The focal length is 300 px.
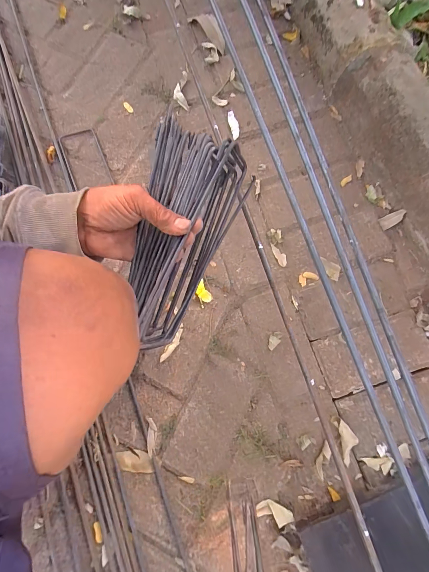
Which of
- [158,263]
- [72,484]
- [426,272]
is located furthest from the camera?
[426,272]

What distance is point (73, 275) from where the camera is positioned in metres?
0.15

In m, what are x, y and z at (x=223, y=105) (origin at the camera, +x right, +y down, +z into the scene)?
(0.020, -0.382, 0.632)

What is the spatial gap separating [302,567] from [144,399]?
1.182 ft

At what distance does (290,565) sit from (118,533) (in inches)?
10.83

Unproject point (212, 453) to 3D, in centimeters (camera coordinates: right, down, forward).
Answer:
(-0.4, 28.1, 50.3)

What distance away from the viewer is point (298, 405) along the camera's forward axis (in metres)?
0.52

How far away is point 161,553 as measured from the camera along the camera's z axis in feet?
1.55

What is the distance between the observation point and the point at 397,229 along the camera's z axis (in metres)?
0.58

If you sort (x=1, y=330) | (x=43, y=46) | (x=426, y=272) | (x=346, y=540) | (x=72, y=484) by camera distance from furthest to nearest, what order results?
1. (x=43, y=46)
2. (x=426, y=272)
3. (x=72, y=484)
4. (x=346, y=540)
5. (x=1, y=330)

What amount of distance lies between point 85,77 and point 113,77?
0.06m

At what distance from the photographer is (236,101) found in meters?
0.63

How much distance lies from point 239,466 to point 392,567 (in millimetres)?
235

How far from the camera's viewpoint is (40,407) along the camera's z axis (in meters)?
0.12

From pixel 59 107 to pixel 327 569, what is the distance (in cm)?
90.6

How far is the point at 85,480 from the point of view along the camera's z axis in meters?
0.49

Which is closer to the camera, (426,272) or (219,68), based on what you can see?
(426,272)

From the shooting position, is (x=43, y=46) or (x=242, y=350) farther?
(x=43, y=46)

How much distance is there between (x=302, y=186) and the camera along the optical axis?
60.1cm

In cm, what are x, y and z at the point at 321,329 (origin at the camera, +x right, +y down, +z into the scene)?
(19.9, 8.0, 55.6)

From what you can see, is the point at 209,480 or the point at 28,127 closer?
the point at 209,480

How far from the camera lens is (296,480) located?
1.639 ft

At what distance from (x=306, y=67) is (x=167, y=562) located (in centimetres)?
96.6
